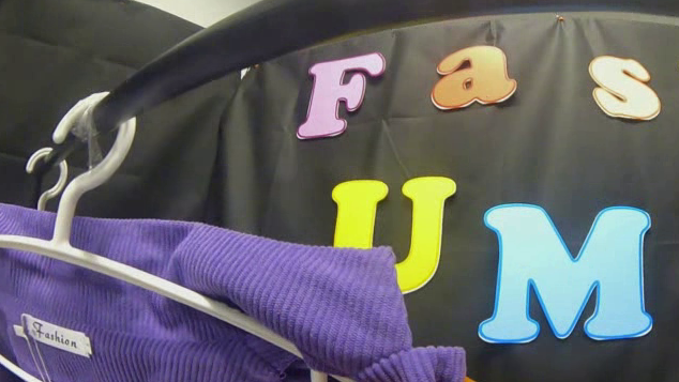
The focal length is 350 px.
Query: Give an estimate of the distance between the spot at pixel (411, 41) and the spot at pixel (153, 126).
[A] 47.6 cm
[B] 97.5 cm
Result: B
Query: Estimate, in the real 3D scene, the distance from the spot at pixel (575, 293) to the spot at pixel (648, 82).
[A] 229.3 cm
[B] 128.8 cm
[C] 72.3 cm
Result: C
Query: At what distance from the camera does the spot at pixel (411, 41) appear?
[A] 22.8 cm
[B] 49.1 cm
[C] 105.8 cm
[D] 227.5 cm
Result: C
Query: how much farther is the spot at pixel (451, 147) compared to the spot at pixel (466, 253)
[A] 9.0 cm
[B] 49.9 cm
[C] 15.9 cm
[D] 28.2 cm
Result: C
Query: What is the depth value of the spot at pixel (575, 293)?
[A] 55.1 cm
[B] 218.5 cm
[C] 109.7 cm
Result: A
